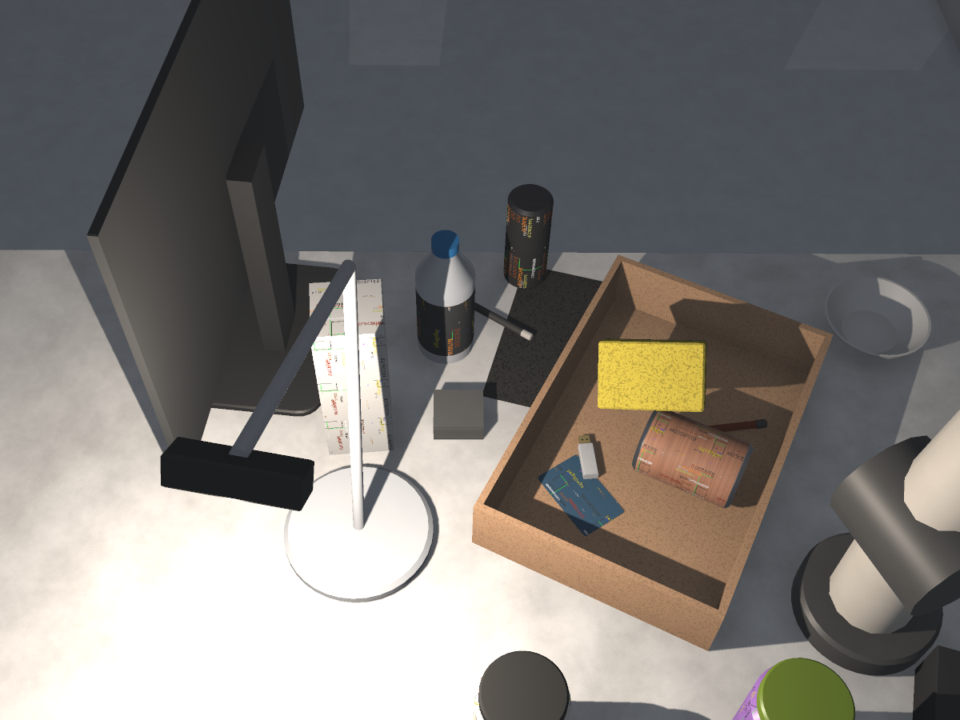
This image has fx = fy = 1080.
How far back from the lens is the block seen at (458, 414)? 1.194m.
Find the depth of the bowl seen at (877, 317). 1.320m.
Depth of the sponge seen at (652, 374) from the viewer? 1.123m.
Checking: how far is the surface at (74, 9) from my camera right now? 2.906m.
